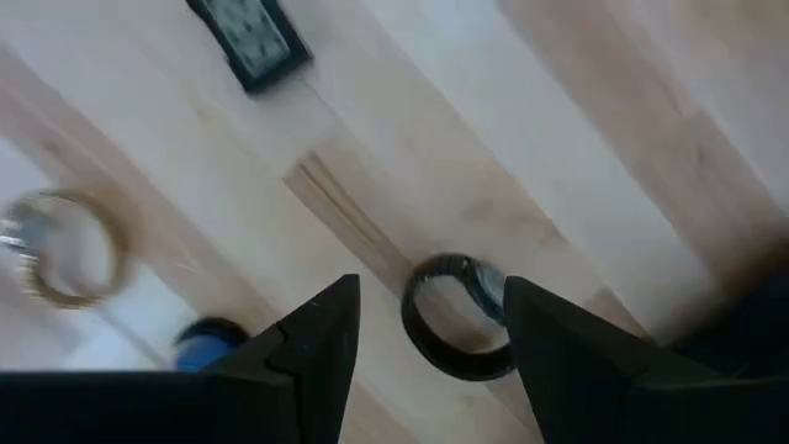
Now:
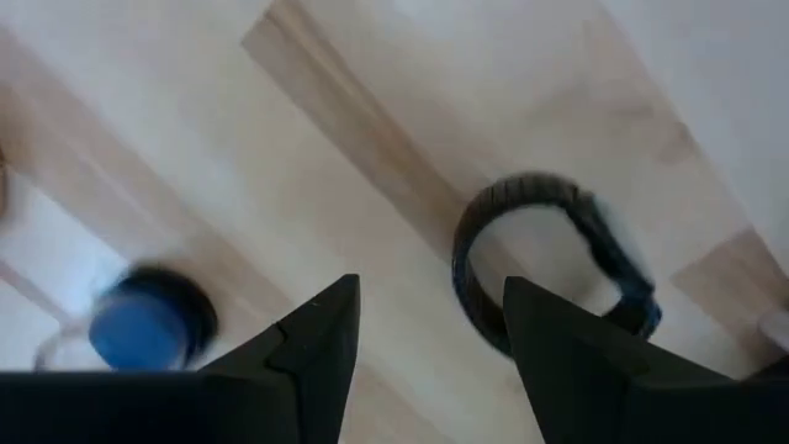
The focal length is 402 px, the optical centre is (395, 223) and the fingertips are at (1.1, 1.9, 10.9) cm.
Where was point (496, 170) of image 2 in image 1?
[436, 251]
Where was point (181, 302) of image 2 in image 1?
[234, 341]
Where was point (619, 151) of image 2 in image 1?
[512, 241]
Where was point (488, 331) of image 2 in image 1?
[435, 359]
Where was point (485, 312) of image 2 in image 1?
[429, 345]
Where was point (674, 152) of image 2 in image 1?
[548, 243]
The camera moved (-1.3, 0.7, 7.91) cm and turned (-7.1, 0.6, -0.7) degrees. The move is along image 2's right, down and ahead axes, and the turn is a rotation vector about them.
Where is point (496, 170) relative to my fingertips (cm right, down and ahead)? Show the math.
Match in image 1: (436, 251)
Lens distortion: small
Without the rotation = (436, 251) rotated by (7.1, -0.6, 0.7) degrees = (432, 202)
Parallax in x = 432 − 496 = -64 px
Pixels from centre = 432 − 395 = 37 px
Depth = (focal length × move right − pixels from centre × move ahead) / parallax = (402 × (-1.3) − 37 × 7.91) / (-64) = (-522.6 − 292.67) / (-64) = -815.27 / (-64) = 12.7 cm
Right of the camera = (x − centre x) × depth / focal length = (496 − 395) × 12.7 / 402 = 3.2 cm
Down from the camera = (y − centre y) × depth / focal length = (170 − 223) × 12.7 / 402 = -1.7 cm
Offset = (right, down, depth) − fingertips = (3.2, -1.7, 12.7) − (1.1, 1.9, 10.9) = (2.1, -3.6, 1.8) cm
Is that point where the fingertips would close? no
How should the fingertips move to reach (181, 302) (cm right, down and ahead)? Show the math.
Match in image 1: (234, 341)
Lens distortion: small
Without the rotation = (234, 341) rotated by (7.1, -0.6, 0.7) degrees = (233, 287)
Parallax in x = 233 − 181 = 52 px
Pixels from centre = 233 − 395 = -162 px
Depth = (focal length × move right − pixels from centre × move ahead) / parallax = (402 × (-1.3) − (-162) × 7.91) / 52 = (-522.6 − (-1281.42)) / 52 = 758.82 / 52 = 14.6 cm
Right of the camera = (x − centre x) × depth / focal length = (181 − 395) × 14.6 / 402 = -7.8 cm
Down from the camera = (y − centre y) × depth / focal length = (302 − 223) × 14.6 / 402 = 2.9 cm
Offset = (right, down, depth) − fingertips = (-7.8, 2.9, 14.6) − (1.1, 1.9, 10.9) = (-8.9, 1.0, 3.7) cm
Is that point where the fingertips would close? no
